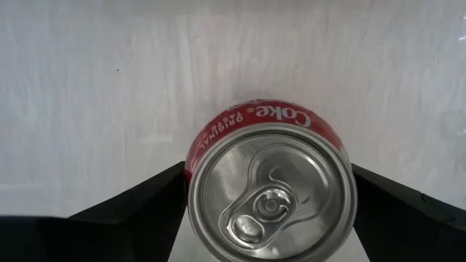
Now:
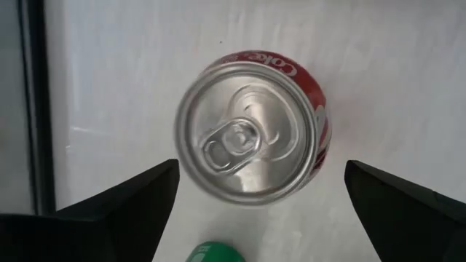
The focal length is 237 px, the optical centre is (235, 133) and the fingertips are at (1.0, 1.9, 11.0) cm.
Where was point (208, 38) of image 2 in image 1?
[103, 68]
